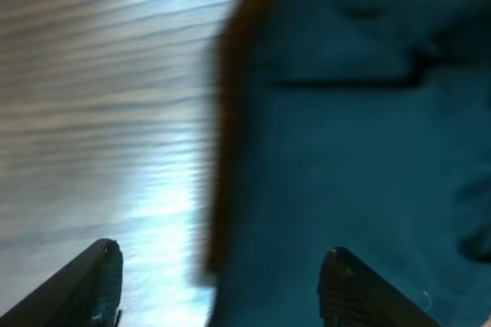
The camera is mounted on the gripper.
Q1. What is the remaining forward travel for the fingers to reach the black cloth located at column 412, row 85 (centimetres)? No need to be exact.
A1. 14

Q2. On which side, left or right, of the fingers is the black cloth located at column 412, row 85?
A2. right

